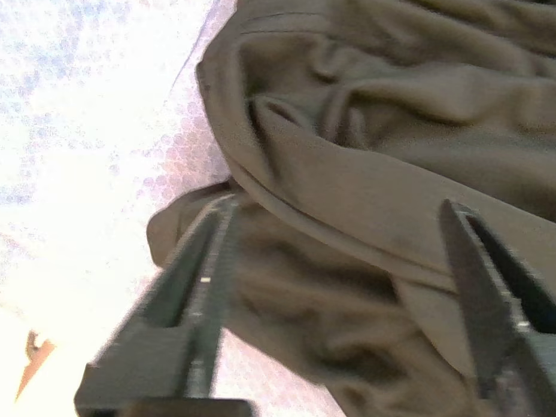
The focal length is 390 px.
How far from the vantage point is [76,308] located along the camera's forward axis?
22.6 cm

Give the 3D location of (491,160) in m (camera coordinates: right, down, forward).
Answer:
(0.098, -0.022, 0.170)

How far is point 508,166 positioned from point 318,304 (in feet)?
0.37

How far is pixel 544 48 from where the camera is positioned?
0.17 m

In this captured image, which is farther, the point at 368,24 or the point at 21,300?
the point at 21,300

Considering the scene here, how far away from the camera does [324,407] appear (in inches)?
8.72

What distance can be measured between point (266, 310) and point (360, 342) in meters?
0.05

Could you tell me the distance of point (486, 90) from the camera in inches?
6.64

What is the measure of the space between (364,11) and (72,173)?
0.16 metres

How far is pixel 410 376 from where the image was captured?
0.19 metres

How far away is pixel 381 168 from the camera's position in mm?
162

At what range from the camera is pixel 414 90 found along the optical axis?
168mm

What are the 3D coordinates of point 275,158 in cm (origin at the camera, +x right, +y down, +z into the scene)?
(-0.1, -2.2, 17.2)

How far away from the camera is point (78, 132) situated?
20.5cm

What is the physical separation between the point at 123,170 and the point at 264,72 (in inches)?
3.41

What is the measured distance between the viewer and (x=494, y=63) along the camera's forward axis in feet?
0.56

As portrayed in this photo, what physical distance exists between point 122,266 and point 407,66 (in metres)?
0.17

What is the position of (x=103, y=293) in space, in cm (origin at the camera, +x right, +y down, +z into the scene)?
(-9.3, 4.6, 21.4)

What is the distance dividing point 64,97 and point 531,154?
231mm

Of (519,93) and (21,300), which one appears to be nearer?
(519,93)
